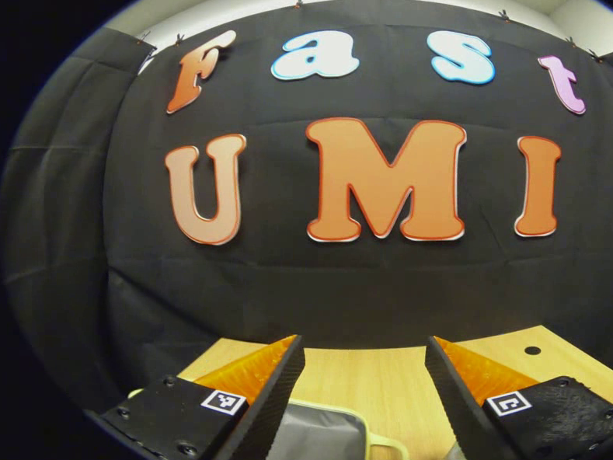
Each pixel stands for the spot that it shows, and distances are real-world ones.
Can you measure the point at [237, 120] to the point at [483, 277]? roughly 0.802 m
depth of the point at [440, 145] roughly 0.476 m
How far would I have to move to get from the point at [234, 186] to the point at [173, 301] in a straight line? roughly 0.510 m
What depth would a depth sensor at the camera report for the point at [179, 130]? roughly 0.624 m
What's the distance from my viewpoint to the point at [237, 120]? roughly 0.583 m
Between the point at [468, 183] and the point at [179, 130], what's the distance? roughly 0.808 m
Say the depth of the point at [468, 183]. roughly 0.477 m
Need depth of the point at [234, 186] from the camera. roughly 0.617 m
